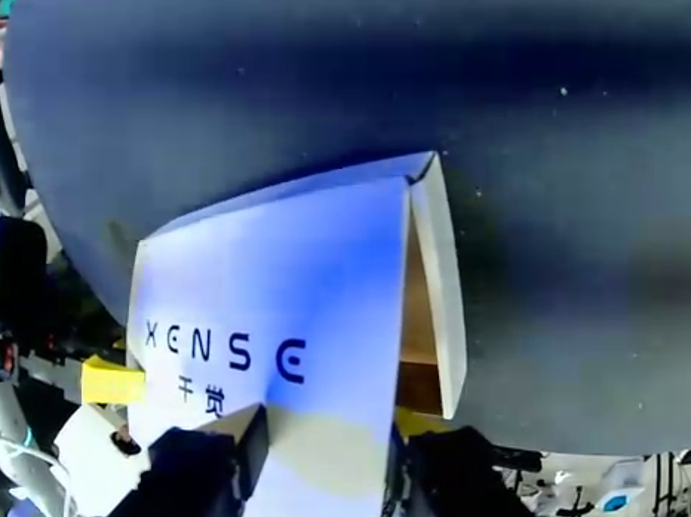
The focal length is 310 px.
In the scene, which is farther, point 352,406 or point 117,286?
point 117,286

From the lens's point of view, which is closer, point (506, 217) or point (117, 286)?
point (506, 217)

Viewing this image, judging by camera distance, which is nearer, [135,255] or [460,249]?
[460,249]

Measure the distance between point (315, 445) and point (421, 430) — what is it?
4.2 cm

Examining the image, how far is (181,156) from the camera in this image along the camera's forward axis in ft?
0.596

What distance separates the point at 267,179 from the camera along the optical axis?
0.167m

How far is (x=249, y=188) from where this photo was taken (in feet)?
0.576

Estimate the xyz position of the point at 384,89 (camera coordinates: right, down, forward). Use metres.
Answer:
(0.018, -0.071, 0.116)

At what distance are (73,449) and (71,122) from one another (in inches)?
140.57

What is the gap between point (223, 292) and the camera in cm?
13.6

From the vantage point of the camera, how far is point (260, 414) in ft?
0.352

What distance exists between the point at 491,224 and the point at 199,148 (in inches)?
6.75

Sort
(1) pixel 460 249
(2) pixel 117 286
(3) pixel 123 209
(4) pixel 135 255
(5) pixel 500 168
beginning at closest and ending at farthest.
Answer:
(5) pixel 500 168, (1) pixel 460 249, (3) pixel 123 209, (4) pixel 135 255, (2) pixel 117 286

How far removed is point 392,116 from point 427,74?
2.5 centimetres

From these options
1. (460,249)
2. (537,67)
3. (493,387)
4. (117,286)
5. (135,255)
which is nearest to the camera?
(537,67)

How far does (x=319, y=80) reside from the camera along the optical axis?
124 mm

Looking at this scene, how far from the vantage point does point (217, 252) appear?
0.141 meters

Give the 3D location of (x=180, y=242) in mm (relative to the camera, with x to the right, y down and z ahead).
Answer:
(-100, -12, 171)

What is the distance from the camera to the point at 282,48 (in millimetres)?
119

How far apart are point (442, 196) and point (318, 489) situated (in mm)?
129

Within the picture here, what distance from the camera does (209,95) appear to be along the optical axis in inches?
5.78

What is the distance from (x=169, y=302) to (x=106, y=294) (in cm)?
44.5

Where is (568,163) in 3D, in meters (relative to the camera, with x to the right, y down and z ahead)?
(0.092, -0.041, 0.100)
